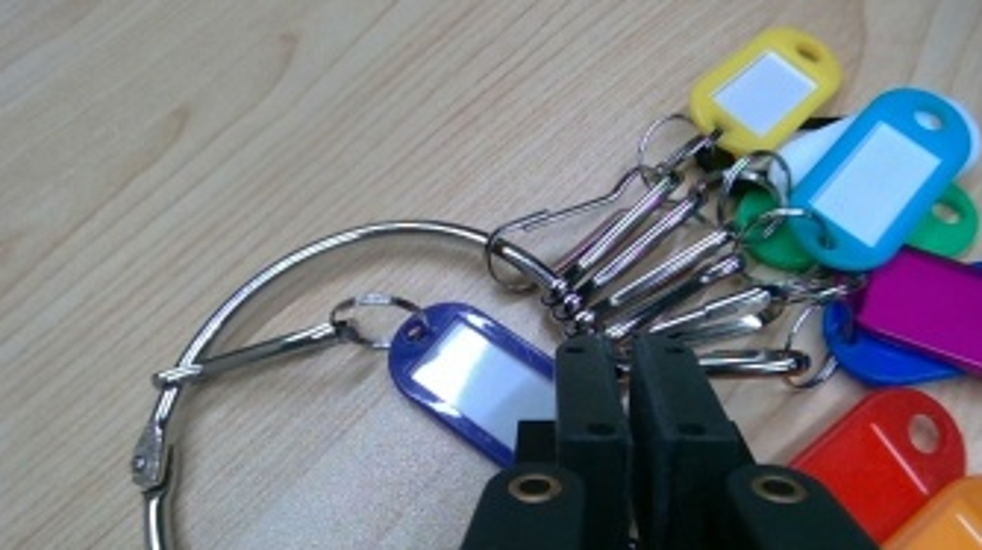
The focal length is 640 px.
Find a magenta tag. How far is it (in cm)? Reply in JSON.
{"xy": [980, 319], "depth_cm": 11.2}
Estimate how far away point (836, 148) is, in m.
0.124
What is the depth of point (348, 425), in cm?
11.8
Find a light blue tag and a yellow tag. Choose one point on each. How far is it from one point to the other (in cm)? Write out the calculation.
Light blue tag: pixel (874, 175), depth ~ 12.2 cm
Yellow tag: pixel (765, 89), depth ~ 13.6 cm
Difference across the image ~ 2.7 cm
Depth difference = 13.6 - 12.2 = 1.4 cm
Total distance = sqrt(difference across the image**2 + depth difference**2) = sqrt(2.7**2 + 1.4**2) = 3.0 cm
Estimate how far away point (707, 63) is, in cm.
15.2
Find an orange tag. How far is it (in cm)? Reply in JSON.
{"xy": [974, 536], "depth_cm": 9.8}
